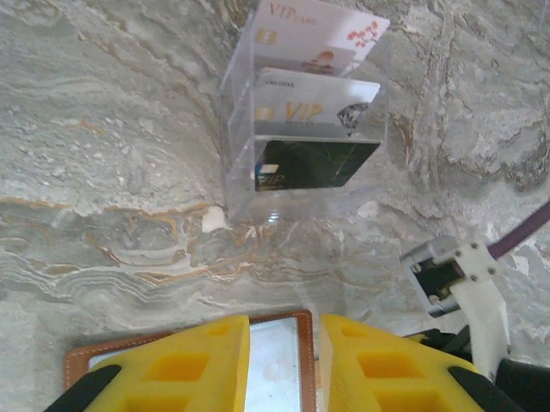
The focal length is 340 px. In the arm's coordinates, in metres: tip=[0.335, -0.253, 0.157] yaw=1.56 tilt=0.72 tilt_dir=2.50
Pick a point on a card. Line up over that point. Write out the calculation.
Card: pixel (329, 38)
Where the gripper would land: (183, 283)
Error right in the image ≈ 0.070 m
Error up in the image ≈ 0.152 m
Image right, in the arm's axes = (cos(yaw), sin(yaw)) = (cos(1.56), sin(1.56)) = (0.011, 1.000)
Image up, in the arm's axes = (-sin(yaw), cos(yaw)) = (-1.000, 0.011)
Move = error right * image right + error up * image up = 0.070 * (0.011, 1.000) + 0.152 * (-1.000, 0.011) = (-0.151, 0.072) m
Goal = tip + move = (0.335, -0.253) + (-0.151, 0.072) = (0.184, -0.181) m
Distance to move = sqrt((-0.151)^2 + 0.072^2) = 0.167 m
Lined up already (within 0.02 m)? 0.167 >= 0.02, so no
